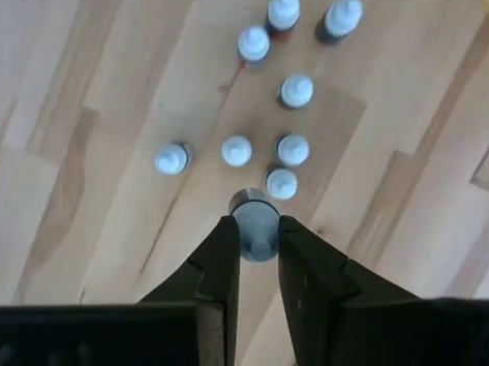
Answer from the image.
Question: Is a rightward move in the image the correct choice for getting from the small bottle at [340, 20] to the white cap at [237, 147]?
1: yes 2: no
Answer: 2

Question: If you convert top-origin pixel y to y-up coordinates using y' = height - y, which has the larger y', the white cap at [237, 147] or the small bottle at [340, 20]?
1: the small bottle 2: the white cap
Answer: 1

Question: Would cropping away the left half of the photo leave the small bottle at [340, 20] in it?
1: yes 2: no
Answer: 1

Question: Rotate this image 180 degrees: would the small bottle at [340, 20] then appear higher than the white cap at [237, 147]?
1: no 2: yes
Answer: 1

